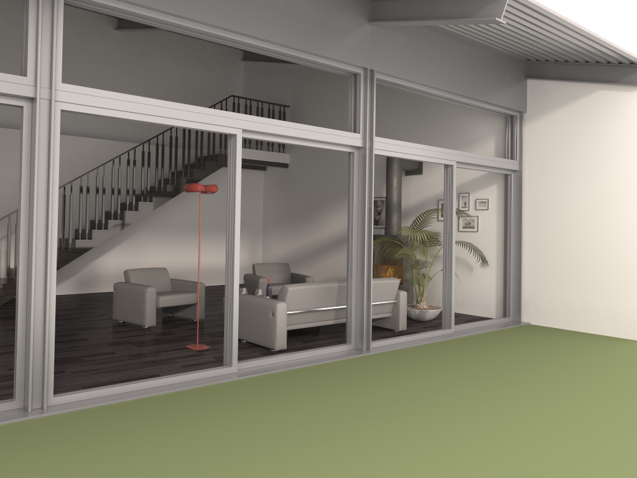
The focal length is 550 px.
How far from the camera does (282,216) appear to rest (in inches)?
498

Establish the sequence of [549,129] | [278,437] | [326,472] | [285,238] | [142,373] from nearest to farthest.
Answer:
[326,472], [278,437], [142,373], [549,129], [285,238]

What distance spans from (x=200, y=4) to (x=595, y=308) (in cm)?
610

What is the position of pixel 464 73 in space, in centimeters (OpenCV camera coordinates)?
(189, -186, 710)

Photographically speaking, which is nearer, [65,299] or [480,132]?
[480,132]

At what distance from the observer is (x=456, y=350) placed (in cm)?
614

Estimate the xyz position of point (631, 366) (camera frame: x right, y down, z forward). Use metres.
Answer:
(3.13, 1.49, 5.51)

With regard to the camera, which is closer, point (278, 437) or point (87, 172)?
point (278, 437)

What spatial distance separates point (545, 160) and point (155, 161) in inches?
299

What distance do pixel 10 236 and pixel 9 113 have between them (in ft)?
10.1

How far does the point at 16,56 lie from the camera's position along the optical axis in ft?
35.3

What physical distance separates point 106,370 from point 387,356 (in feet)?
9.09

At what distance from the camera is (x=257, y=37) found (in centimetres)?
507

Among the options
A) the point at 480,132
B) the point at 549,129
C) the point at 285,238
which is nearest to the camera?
the point at 549,129

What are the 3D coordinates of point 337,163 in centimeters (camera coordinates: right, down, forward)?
(39, -111, 1124)

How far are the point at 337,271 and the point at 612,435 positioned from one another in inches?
303

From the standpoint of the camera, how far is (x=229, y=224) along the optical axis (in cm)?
502

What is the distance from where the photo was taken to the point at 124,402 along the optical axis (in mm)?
4138

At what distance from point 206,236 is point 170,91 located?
11.6 ft

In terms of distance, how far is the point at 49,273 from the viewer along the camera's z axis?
3912mm

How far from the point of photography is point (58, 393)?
4.32m

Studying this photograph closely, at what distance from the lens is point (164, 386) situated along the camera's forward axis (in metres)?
4.49

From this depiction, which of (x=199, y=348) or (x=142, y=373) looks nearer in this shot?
(x=142, y=373)
